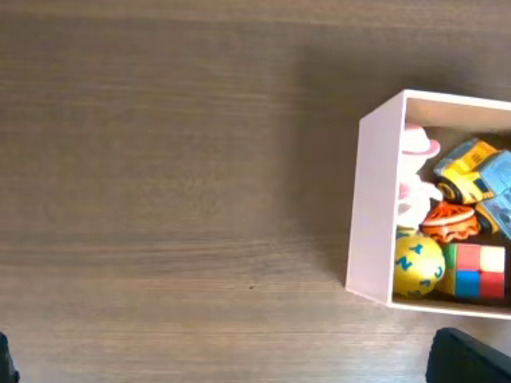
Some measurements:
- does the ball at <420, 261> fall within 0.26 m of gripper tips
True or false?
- false
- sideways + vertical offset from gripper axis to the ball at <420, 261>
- right 0.181 m, down 0.158 m
